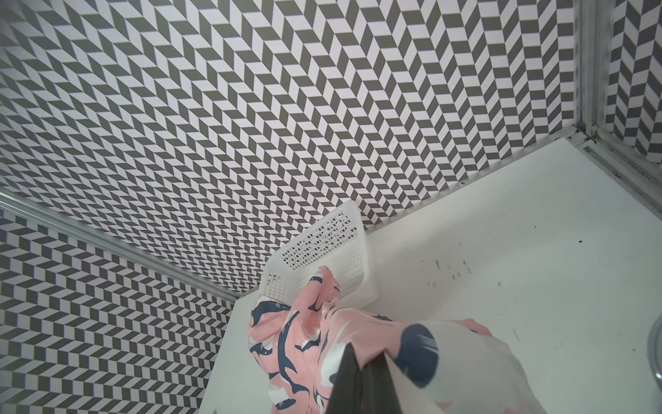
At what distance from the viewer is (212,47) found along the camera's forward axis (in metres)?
0.382

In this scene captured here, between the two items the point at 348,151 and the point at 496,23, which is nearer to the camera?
the point at 496,23

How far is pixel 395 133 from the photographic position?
484 millimetres

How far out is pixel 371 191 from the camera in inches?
23.17

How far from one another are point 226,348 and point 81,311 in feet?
1.275

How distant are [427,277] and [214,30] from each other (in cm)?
53.5

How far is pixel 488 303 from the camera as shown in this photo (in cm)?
35.9

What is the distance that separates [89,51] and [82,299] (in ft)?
2.001

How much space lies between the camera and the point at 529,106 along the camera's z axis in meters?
0.435

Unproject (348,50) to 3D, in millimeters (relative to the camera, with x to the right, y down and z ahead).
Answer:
(29, -238, 383)

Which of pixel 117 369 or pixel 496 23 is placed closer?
pixel 496 23

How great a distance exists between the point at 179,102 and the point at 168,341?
724mm

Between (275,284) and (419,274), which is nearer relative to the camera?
(419,274)

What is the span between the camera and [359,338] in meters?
0.084

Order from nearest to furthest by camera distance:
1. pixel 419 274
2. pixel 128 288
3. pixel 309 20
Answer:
pixel 309 20 < pixel 419 274 < pixel 128 288

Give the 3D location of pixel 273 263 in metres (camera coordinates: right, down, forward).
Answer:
(-0.162, 0.153, 0.666)

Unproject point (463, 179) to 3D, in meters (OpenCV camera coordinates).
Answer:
(0.311, -0.060, 0.542)

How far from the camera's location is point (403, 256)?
510 mm

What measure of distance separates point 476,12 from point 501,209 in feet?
1.021

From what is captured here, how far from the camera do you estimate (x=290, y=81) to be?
16.43 inches

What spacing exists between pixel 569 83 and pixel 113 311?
1193 mm

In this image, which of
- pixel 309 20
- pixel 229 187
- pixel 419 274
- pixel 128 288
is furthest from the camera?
pixel 128 288

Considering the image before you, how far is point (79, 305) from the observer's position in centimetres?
63.4
